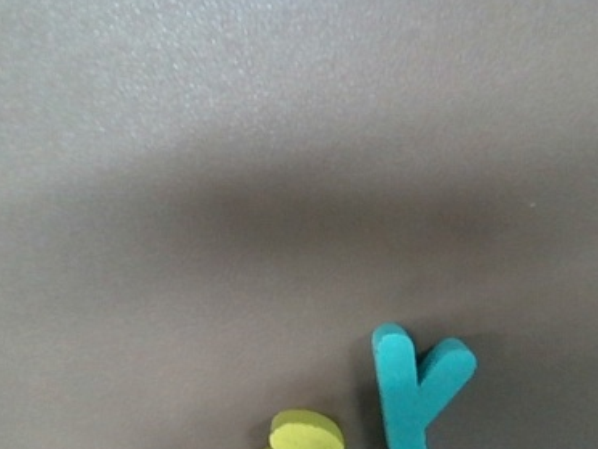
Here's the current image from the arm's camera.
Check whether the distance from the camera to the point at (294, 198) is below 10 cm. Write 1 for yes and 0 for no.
0
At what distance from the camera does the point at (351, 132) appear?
Along the camera's viewing axis, the point at (351, 132) is 13.8 cm out.
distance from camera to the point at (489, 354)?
The estimated depth of the point at (489, 354) from the camera is 14.6 cm.
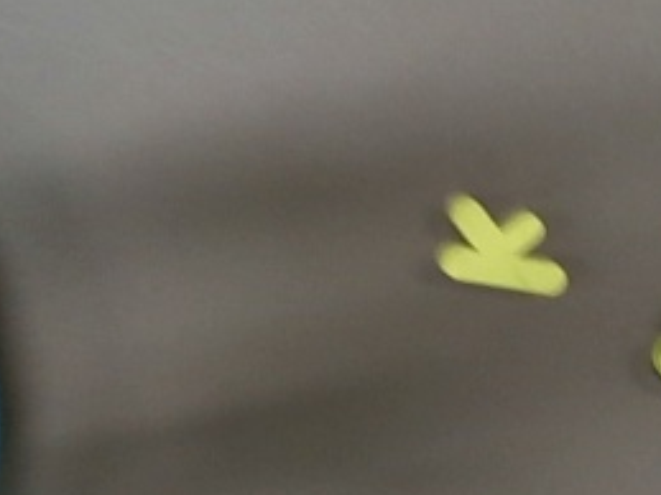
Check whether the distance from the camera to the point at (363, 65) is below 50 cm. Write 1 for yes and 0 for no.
1
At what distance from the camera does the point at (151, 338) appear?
Along the camera's viewing axis, the point at (151, 338) is 27.1 cm out.
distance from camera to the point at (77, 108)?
The estimated depth of the point at (77, 108) from the camera is 25.6 cm.
